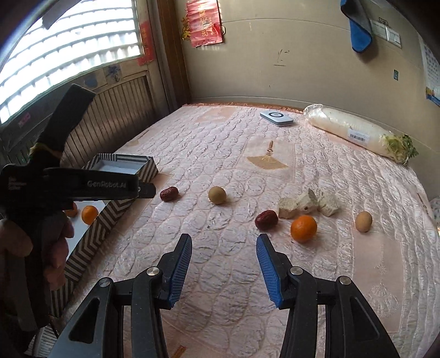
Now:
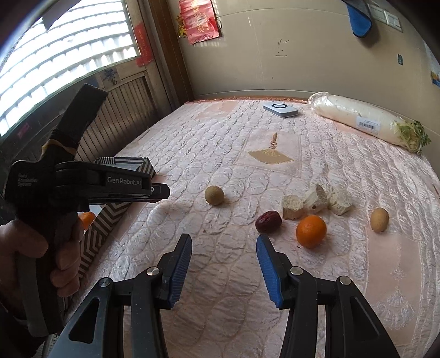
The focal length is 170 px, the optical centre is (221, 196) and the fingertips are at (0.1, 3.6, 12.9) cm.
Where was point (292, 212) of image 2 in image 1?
[287, 212]
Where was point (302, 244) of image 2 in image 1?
[295, 239]
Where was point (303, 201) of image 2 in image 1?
[296, 203]
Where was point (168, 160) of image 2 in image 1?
[170, 160]
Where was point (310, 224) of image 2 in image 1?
[303, 222]
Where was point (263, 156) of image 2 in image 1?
[261, 161]
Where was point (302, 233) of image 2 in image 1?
[295, 230]
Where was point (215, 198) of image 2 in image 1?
[218, 197]
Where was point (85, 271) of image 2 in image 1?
[87, 264]
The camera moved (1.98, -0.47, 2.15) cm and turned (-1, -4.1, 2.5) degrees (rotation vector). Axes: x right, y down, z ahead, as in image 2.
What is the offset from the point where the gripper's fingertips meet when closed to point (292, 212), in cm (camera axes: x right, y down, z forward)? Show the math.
In image 1: (287, 212)
Lens distortion: small
Without the rotation = (287, 212) rotated by (1, 4.1, -2.5) degrees = (302, 206)
Parallax in x = 302 - 292 = 10 px
Pixels from centre = 302 - 221 = 81 px
Depth = (focal length · move right - pixels from centre · move ahead) / parallax = (170 · 1.98 - 81 · 2.15) / 10 = (336.6 - 174.15) / 10 = 162.45 / 10 = 16.2 cm
Right of the camera ≈ 7.3 cm
Down from the camera ≈ 1.7 cm
Offset = (right, down, depth) - fingertips = (7.3, 1.7, 16.2) - (0.1, 3.6, 12.9) = (7.2, -1.9, 3.3) cm
Between the fingers? no
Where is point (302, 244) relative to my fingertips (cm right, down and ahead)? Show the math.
In image 1: (295, 239)
Lens distortion: too large to triangulate
Depth by eye ≈ 14.3 cm
Right of the camera ≈ 7.7 cm
Down from the camera ≈ 4.6 cm
Offset = (right, down, depth) - fingertips = (7.7, 4.6, 14.3) - (0.1, 3.6, 12.9) = (7.6, 1.0, 1.4) cm
Between the fingers? no
